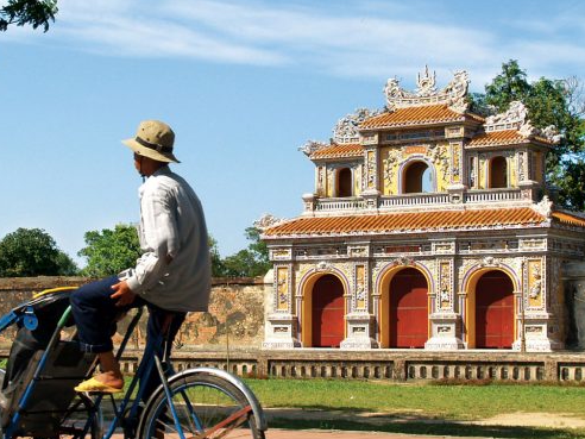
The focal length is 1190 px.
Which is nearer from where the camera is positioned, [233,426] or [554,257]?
[233,426]

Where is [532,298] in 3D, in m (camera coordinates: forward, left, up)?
(39.44, -7.82, -2.57)

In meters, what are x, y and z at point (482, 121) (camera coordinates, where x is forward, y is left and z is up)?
(42.76, -6.72, 3.46)

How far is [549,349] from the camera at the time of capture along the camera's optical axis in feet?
126

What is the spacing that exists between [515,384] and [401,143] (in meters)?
17.8

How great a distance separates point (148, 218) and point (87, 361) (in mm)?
985

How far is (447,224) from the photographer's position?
135 feet

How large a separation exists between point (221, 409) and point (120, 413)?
2.16ft

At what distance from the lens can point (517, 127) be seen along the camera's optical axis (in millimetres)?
41764

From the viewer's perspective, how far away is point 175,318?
20.9 feet

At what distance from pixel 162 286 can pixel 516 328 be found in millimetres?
34682

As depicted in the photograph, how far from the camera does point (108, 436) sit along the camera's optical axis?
20.8ft

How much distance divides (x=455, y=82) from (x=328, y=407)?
27024 millimetres

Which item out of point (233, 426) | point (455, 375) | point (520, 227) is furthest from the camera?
point (520, 227)

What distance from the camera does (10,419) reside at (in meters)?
6.45

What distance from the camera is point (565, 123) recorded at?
58.6 meters

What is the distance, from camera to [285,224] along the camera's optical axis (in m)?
44.3

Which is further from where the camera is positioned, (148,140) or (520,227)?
(520,227)

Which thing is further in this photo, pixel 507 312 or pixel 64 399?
pixel 507 312

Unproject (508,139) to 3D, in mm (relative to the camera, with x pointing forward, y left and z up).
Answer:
(41486, -7409, 2741)

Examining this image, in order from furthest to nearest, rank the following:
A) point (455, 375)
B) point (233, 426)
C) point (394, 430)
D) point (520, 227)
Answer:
point (520, 227)
point (455, 375)
point (394, 430)
point (233, 426)

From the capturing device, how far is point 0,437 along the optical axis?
6.43m

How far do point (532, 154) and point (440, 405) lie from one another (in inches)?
942
